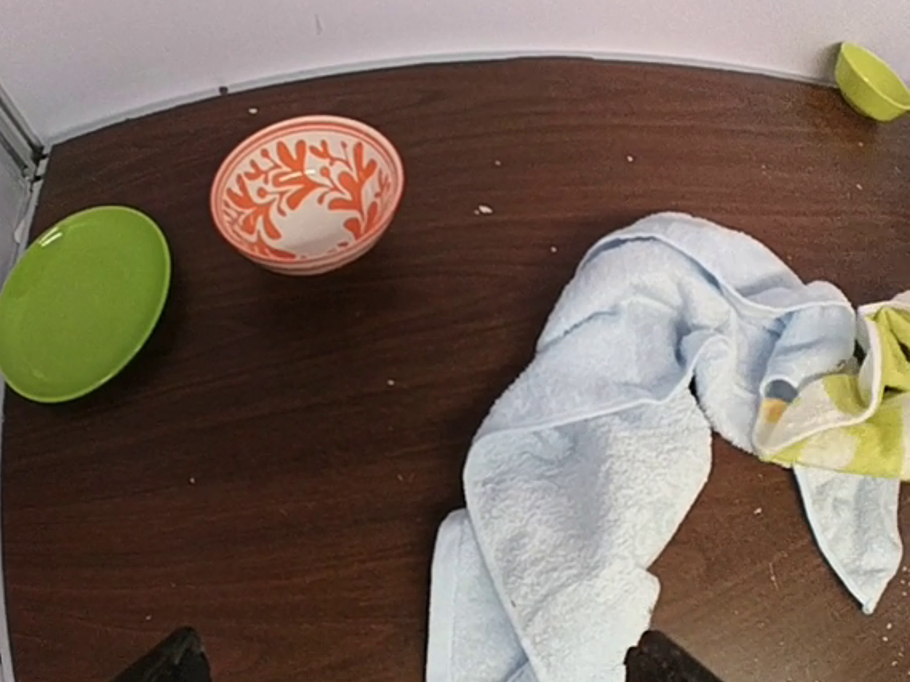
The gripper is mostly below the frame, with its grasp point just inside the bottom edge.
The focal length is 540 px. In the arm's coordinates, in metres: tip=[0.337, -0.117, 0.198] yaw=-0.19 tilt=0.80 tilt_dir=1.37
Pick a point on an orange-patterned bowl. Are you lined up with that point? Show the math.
Orange-patterned bowl: at (305, 195)
Where the gripper would land if lowered straight down: (414, 618)
Gap right in the image: about -0.073 m
Gap up in the image: about 0.260 m
Image right, in the arm's axes = (cos(yaw), sin(yaw)) = (cos(-0.19), sin(-0.19)) = (0.982, -0.189)
Image up, in the arm's axes = (-sin(yaw), cos(yaw)) = (0.189, 0.982)
Move = gap right * image right + gap up * image up = -0.073 * (0.982, -0.189) + 0.260 * (0.189, 0.982) = (-0.023, 0.269) m
Target = tip + move = (0.337, -0.117) + (-0.023, 0.269) = (0.314, 0.152) m
Length of the move = sqrt((-0.023)^2 + 0.269^2) = 0.270 m
Lined up (within 0.02 m)? 0.270 >= 0.02, so no
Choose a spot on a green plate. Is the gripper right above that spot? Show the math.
Green plate: at (82, 299)
Where the gripper would land if lowered straight down: (414, 618)
Gap right in the image: about -0.234 m
Gap up in the image: about 0.193 m
Image right, in the arm's axes = (cos(yaw), sin(yaw)) = (cos(-0.19), sin(-0.19)) = (0.982, -0.189)
Image up, in the arm's axes = (-sin(yaw), cos(yaw)) = (0.189, 0.982)
Move = gap right * image right + gap up * image up = -0.234 * (0.982, -0.189) + 0.193 * (0.189, 0.982) = (-0.193, 0.234) m
Target = tip + move = (0.337, -0.117) + (-0.193, 0.234) = (0.144, 0.117) m
Length of the move = sqrt((-0.193)^2 + 0.234^2) = 0.303 m
Lined up (within 0.02 m)? 0.303 >= 0.02, so no
